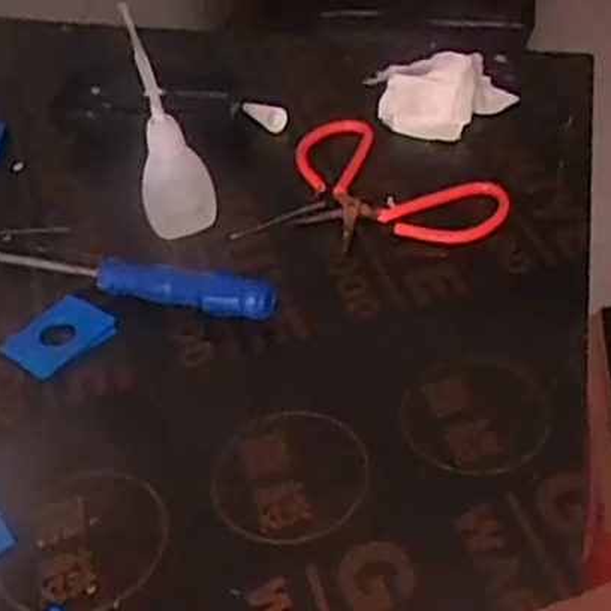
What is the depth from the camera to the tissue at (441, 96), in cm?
51.3
